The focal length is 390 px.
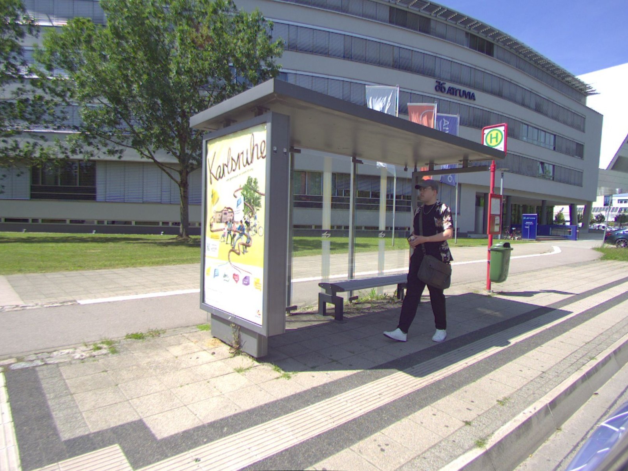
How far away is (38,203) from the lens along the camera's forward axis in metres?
25.0

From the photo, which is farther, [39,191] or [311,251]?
[39,191]

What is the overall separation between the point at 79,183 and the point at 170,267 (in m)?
20.9

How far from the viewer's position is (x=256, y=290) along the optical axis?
265 inches

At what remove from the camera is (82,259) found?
9399 mm

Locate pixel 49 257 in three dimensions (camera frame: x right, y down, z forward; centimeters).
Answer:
(-650, 52, 933)

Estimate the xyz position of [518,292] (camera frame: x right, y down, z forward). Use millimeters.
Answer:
(3877, 1040, 7561)

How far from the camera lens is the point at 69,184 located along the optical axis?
25.2 metres

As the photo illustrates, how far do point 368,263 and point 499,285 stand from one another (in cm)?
372

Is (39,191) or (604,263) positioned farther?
(39,191)

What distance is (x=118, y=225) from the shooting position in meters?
25.7

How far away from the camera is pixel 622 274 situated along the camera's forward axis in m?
10.7

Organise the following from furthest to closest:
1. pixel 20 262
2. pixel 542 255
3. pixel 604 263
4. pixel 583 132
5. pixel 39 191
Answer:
1. pixel 583 132
2. pixel 39 191
3. pixel 542 255
4. pixel 604 263
5. pixel 20 262

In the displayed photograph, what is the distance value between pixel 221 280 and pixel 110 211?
2511 cm

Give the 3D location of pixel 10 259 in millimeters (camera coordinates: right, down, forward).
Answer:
(-6949, 534, 8684)

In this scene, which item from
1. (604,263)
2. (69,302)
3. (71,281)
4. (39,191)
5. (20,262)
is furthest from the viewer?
(39,191)

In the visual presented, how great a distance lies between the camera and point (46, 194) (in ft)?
82.6

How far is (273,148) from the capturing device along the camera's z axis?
10.8 ft

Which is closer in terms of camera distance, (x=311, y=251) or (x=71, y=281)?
(x=71, y=281)

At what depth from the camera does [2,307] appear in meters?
4.88

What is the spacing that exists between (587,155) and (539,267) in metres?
48.0

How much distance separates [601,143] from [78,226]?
6124 centimetres

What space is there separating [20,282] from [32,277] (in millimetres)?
384
